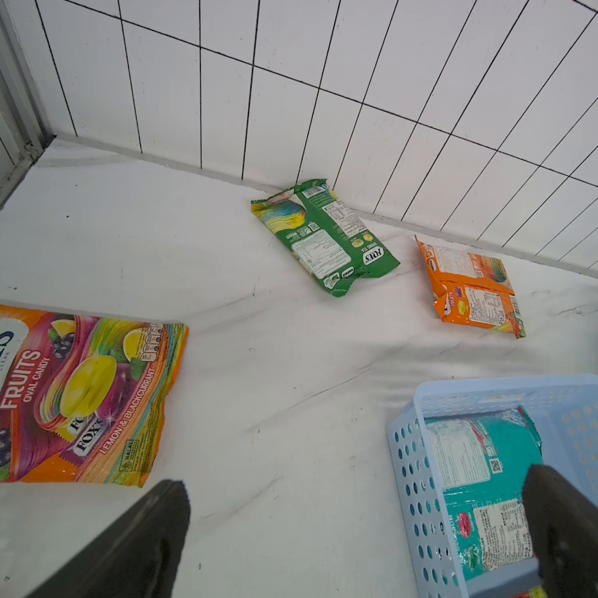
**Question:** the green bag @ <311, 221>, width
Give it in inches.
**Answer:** 6.2 in

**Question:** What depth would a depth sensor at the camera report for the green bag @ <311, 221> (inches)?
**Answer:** 17.7 in

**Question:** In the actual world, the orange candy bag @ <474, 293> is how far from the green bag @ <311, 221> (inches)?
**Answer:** 9.7 in

